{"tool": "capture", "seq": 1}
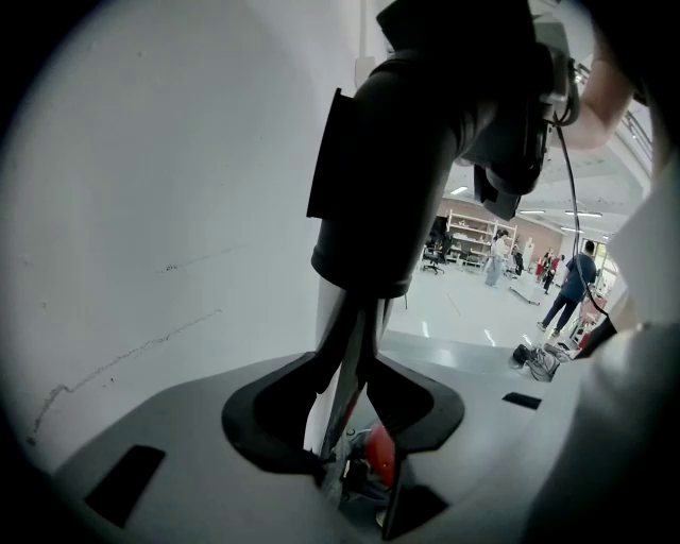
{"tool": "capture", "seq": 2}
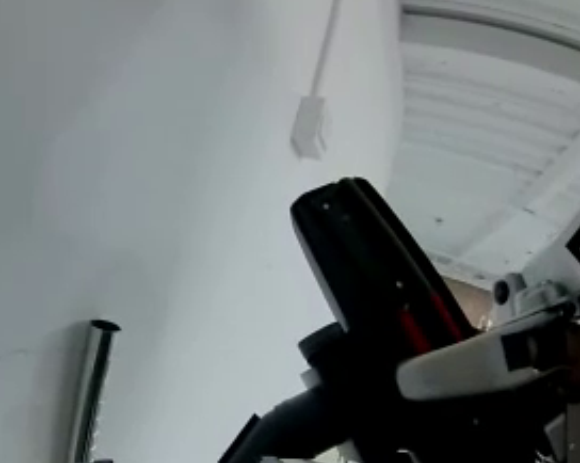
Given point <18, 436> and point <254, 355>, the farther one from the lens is point <254, 355>.
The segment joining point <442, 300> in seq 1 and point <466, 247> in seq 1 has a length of 3.2 m.
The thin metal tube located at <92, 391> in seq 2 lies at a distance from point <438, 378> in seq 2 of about 0.3 m.
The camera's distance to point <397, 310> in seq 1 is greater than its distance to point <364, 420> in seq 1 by 1.8 m.
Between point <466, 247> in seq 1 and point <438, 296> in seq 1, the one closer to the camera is point <438, 296> in seq 1.
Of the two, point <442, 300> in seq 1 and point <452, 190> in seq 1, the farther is point <452, 190> in seq 1.
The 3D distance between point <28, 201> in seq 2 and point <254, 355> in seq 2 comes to 0.6 m.
